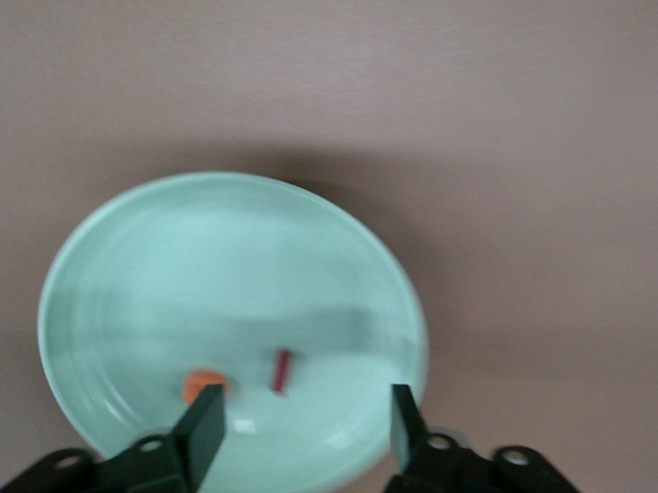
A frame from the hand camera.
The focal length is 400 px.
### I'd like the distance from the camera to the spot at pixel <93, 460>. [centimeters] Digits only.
10.5

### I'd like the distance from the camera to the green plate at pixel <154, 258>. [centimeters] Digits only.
20.9

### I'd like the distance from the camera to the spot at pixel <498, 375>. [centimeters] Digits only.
24.5

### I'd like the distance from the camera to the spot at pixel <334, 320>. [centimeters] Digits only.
22.3

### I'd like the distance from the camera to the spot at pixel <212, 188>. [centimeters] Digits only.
19.0

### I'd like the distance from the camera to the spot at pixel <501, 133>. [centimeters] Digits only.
20.1

